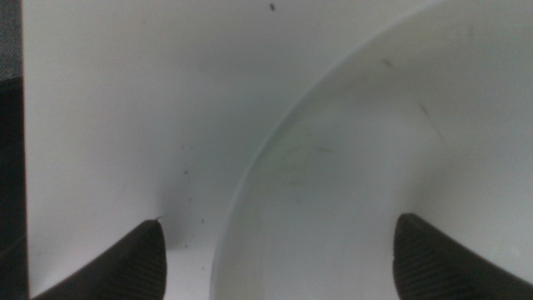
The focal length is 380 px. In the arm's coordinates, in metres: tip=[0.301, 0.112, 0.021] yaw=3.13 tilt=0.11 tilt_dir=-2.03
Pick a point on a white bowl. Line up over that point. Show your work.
White bowl: at (404, 138)
Spot straight below the gripper: (279, 226)
Error right in the image: about 0.042 m
Error up in the image: about 0.029 m
Image right, in the arm's axes = (cos(yaw), sin(yaw)) = (cos(3.13), sin(3.13)) = (-1.000, 0.012)
Image up, in the arm's axes = (-sin(yaw), cos(yaw)) = (-0.012, -1.000)
Move = error right * image right + error up * image up = 0.042 * (-1.000, 0.012) + 0.029 * (-0.012, -1.000) = (-0.042, -0.028) m
New position = tip + move = (0.301, 0.112) + (-0.042, -0.028) = (0.259, 0.084) m
Length of the move = sqrt((-0.042)^2 + (-0.028)^2) = 0.050 m
Already lined up (within 0.02 m)? 0.050 >= 0.02, so no
